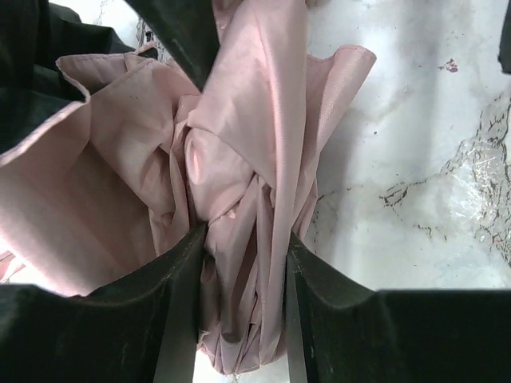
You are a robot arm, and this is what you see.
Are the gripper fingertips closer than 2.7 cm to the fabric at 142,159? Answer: No.
